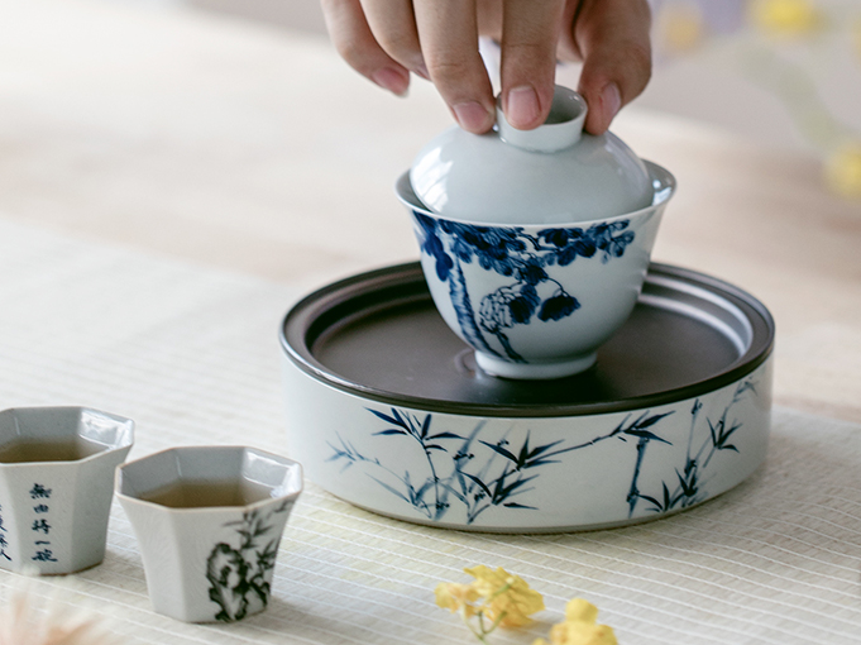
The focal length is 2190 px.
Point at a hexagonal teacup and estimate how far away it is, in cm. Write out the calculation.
Position in the image: (209, 526)
Edge pixels: (202, 621), (215, 447)
Size in the image = √((215 − 202)² + (621 − 447)²) = 174 px
True size ≈ 5.4 cm
Depth = focal length × true size ÷ size in the image = 2190 × 5.4 ÷ 174 = 68.0 cm
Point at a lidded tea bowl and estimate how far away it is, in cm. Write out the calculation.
Position in the image: (534, 237)
Edge pixels: (531, 378), (556, 87)
Size in the image = √((556 − 531)² + (378 − 87)²) = 292 px
True size ≈ 9.9 cm
Depth = focal length × true size ÷ size in the image = 2190 × 9.9 ÷ 292 = 74.2 cm
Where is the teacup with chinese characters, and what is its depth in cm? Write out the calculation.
Position in the image: (44, 483)
Edge pixels: (41, 573), (46, 407)
Size in the image = √((46 − 41)² + (573 − 407)²) = 166 px
True size ≈ 5.4 cm
Depth = focal length × true size ÷ size in the image = 2190 × 5.4 ÷ 166 = 71.2 cm
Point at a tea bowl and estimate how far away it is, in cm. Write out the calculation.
Position in the image: (536, 281)
Edge pixels: (430, 291), (645, 271)
Size in the image = √((645 − 430)² + (291 − 271)²) = 216 px
True size ≈ 7.4 cm
Depth = focal length × true size ÷ size in the image = 2190 × 7.4 ÷ 216 = 75.0 cm
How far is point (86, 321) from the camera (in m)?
0.938
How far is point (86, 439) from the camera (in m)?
0.726
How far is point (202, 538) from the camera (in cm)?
66.8
